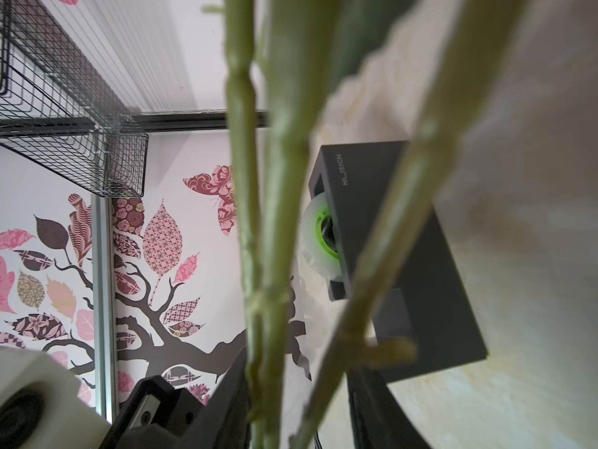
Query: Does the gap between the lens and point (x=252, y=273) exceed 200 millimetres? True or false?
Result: False.
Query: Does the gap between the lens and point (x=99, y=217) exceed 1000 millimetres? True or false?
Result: False.
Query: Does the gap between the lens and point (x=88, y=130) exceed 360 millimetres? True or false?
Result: True.
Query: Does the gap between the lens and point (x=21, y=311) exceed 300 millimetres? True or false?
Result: True.
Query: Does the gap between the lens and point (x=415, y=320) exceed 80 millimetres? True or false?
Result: True.
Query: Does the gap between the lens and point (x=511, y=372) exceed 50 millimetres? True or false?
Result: True.
